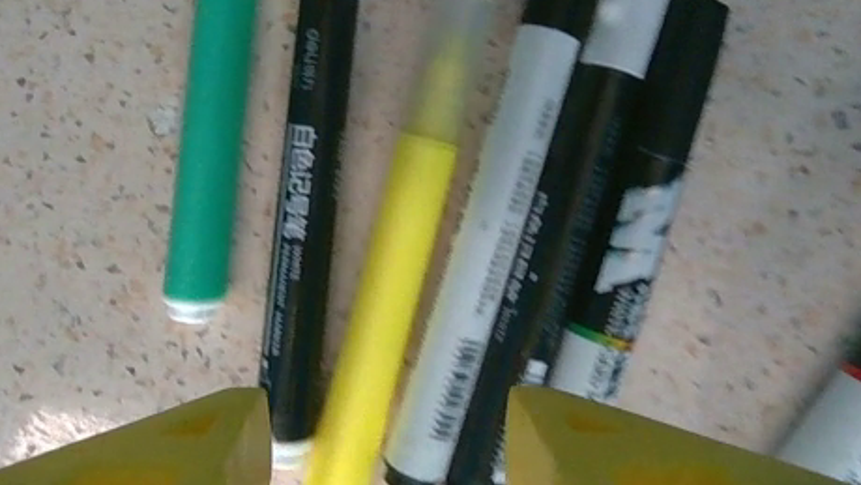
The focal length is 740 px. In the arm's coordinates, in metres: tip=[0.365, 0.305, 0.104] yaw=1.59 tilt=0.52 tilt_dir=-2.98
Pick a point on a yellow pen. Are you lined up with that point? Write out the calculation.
Yellow pen: at (384, 294)
Spot straight below the gripper: (412, 316)
Gap right in the picture ≈ -0.007 m
Gap up in the picture ≈ 0.005 m
Picture right, in the arm's axes = (cos(yaw), sin(yaw)) = (cos(1.59), sin(1.59)) = (-0.019, 1.000)
Picture up, in the arm's axes = (-sin(yaw), cos(yaw)) = (-1.000, -0.019)
Move = gap right × picture right + gap up × picture up = -0.007 × (-0.019, 1.000) + 0.005 × (-1.000, -0.019) = (-0.005, -0.007) m
New position = tip + move = (0.365, 0.305) + (-0.005, -0.007) = (0.360, 0.298) m
Length of the move = √((-0.005)² + (-0.007)²) = 0.009 m
Lined up (within 0.02 m)? 0.009 < 0.02, so yes
